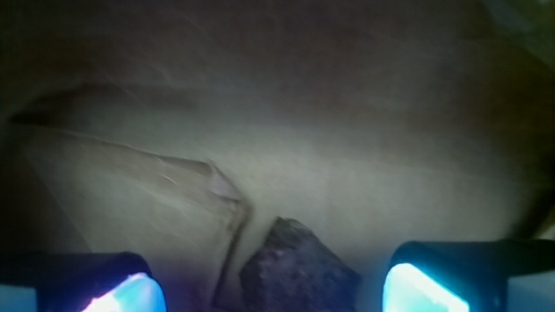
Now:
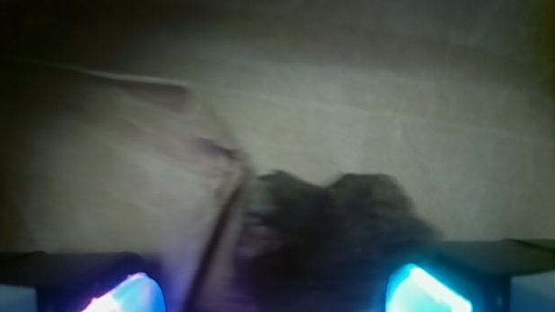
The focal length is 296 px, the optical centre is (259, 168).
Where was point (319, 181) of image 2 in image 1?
[299, 214]
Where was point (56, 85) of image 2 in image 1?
[108, 150]
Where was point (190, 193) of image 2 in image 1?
[210, 226]
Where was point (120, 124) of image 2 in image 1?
[158, 179]
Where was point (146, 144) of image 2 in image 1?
[177, 193]
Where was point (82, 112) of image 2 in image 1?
[129, 170]
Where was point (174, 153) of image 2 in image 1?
[198, 198]
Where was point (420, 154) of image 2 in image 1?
[370, 191]
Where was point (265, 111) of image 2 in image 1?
[260, 165]
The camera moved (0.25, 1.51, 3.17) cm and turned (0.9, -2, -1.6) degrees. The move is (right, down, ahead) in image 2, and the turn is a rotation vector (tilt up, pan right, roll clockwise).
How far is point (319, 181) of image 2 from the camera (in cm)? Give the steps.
Match in image 1: (299, 214)
Lens distortion: small
With the camera's turn undone = (299, 214) rotated by (-0.9, 2, 1.6) degrees = (308, 220)
Parallax in y = 220 - 181 = 39 px
Pixels from centre = 220 - 168 = 52 px
Depth = (focal length · move down - pixels from centre · move ahead) / parallax = (296 · 1.51 - 52 · 3.17) / 39 = (446.96 - 164.84) / 39 = 282.12 / 39 = 7.2 cm
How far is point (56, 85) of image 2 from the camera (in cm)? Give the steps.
Match in image 1: (108, 150)
Lens distortion: too large to triangulate
Estimated depth ≈ 7.3 cm
